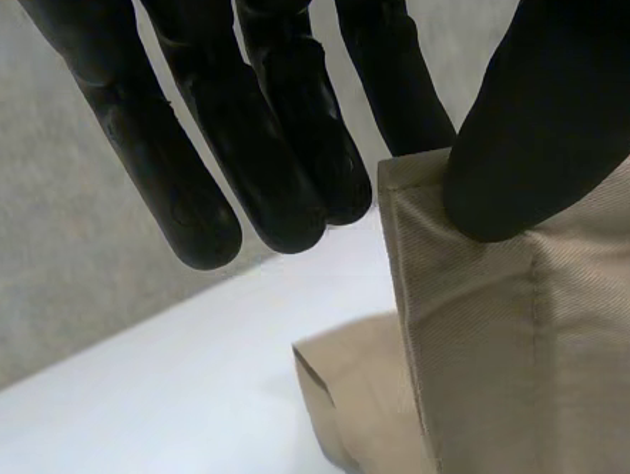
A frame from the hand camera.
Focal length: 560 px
- If I'm looking through this camera, how far away is point <348, 383>?
a) 9.8 in
b) 16.5 in
c) 5.8 in
- b
- In this picture, how far from the camera is point <2, 173>?
a) 16.3 in
b) 26.2 in
c) 10.2 in
- b
- From this vantage point, how far off is point <53, 279>?
a) 15.0 in
b) 27.9 in
c) 51.8 in
- b
- In terms of depth, which comes first from the camera: point <174, 344> or point <218, 380>?
a) point <174, 344>
b) point <218, 380>
- b
- Estimate how far point <312, 297> lies from point <277, 261> in the physical scene.
a) 3.2 in
b) 1.6 in
c) 6.2 in
- c
